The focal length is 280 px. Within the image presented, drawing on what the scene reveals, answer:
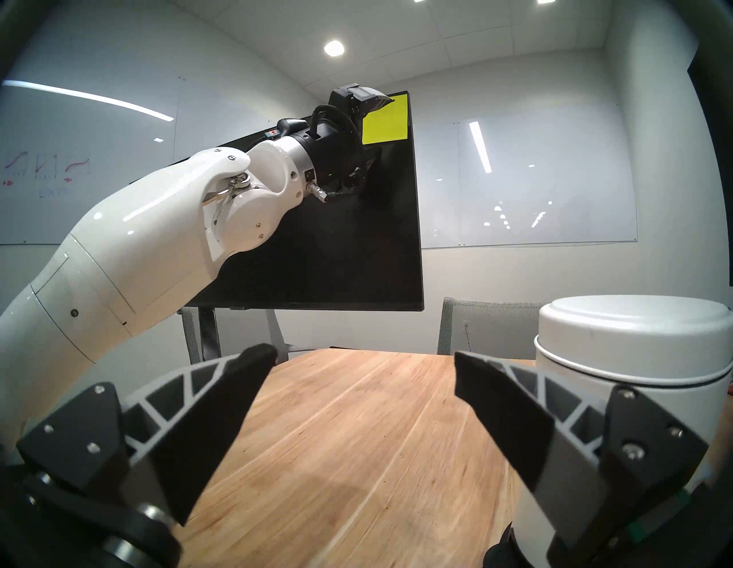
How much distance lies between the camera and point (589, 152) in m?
2.072

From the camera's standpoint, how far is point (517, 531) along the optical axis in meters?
0.202

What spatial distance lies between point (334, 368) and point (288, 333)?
205.3cm

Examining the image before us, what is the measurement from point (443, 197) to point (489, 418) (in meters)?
2.899

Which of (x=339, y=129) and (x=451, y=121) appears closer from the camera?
(x=339, y=129)

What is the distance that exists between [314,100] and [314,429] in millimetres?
3660

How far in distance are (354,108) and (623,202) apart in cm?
277.1

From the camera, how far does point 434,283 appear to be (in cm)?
279.5

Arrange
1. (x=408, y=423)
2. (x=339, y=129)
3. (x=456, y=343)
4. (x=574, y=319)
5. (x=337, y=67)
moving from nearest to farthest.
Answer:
(x=574, y=319)
(x=339, y=129)
(x=408, y=423)
(x=456, y=343)
(x=337, y=67)

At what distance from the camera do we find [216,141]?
6.617 feet

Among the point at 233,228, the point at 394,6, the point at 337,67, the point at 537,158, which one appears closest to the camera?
the point at 233,228

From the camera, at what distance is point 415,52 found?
241.4 cm

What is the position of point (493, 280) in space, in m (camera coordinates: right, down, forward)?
(1.216, 0.021, 2.525)

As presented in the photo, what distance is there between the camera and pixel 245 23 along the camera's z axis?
1935mm

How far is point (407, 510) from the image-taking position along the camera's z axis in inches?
12.05

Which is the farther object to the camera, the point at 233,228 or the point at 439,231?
the point at 439,231

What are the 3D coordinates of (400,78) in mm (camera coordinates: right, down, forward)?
(413, -2201, 2839)

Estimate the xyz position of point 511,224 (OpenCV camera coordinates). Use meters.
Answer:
(1.361, -0.496, 2.445)

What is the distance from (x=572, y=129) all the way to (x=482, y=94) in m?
0.909

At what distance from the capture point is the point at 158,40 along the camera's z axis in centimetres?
148.6

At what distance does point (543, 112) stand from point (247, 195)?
118.47 inches

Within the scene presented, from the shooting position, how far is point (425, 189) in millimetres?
2839

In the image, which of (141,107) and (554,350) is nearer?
(554,350)
